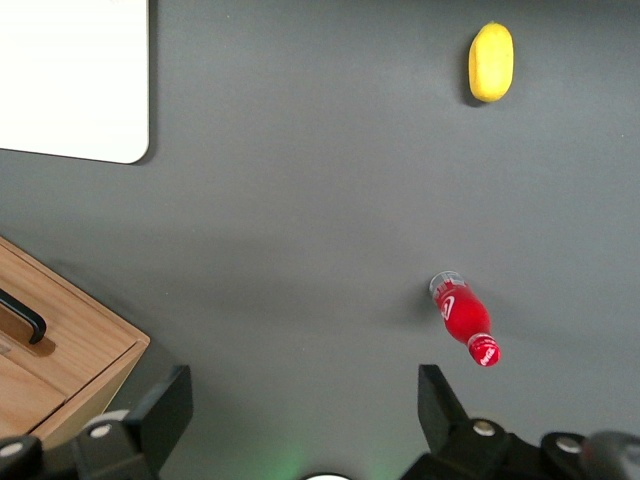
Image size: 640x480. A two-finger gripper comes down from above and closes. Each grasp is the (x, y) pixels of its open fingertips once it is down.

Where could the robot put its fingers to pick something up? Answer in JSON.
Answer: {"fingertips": [[442, 335], [512, 340]]}

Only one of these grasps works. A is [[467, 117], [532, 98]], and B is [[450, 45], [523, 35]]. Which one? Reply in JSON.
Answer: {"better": "B", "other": "slips"}

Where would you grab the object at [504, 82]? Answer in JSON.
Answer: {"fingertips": [[456, 90], [517, 38]]}

